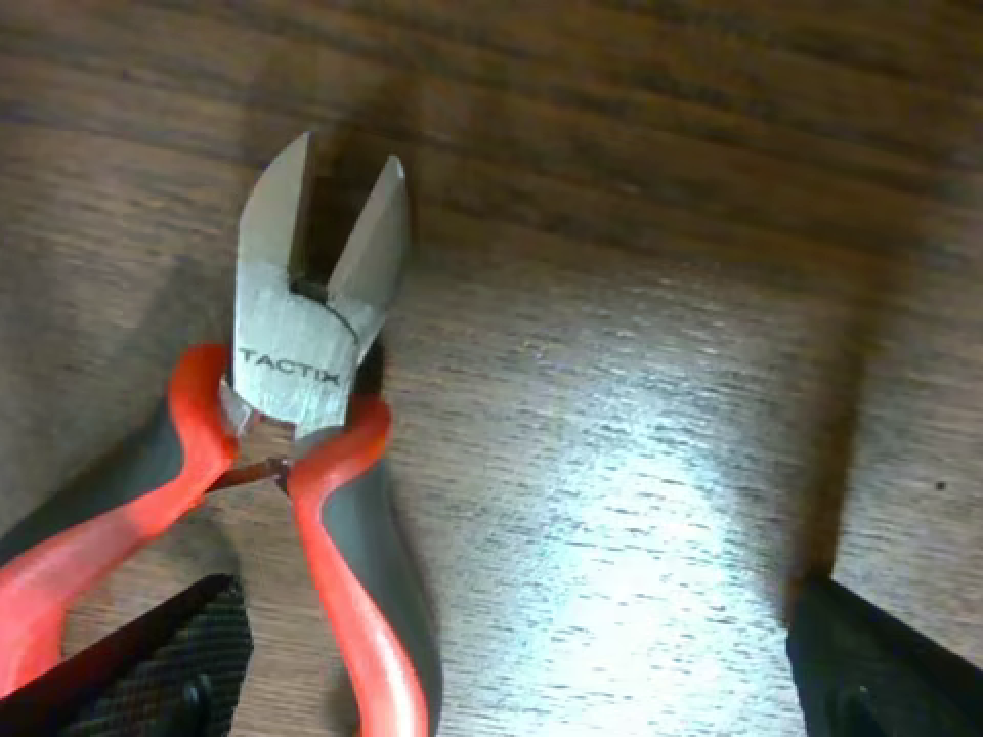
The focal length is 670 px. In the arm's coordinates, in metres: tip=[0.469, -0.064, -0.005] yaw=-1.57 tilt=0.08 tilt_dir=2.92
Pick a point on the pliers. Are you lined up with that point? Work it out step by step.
Pliers: pixel (308, 326)
Spot straight below the gripper: (509, 593)
Error right in the picture ≈ -0.019 m
Error up in the picture ≈ 0.048 m
Picture right, in the arm's axes = (cos(yaw), sin(yaw)) = (cos(-1.57), sin(-1.57)) = (0.001, -1.000)
Picture up, in the arm's axes = (-sin(yaw), cos(yaw)) = (1.000, 0.001)
Move = error right × picture right + error up × picture up = -0.019 × (0.001, -1.000) + 0.048 × (1.000, 0.001) = (0.048, 0.019) m
Goal = tip + move = (0.469, -0.064) + (0.048, 0.019) = (0.517, -0.045) m
Length of the move = √(0.048² + 0.019²) = 0.052 m
Lined up (within 0.02 m)? 0.052 ≥ 0.02, so no
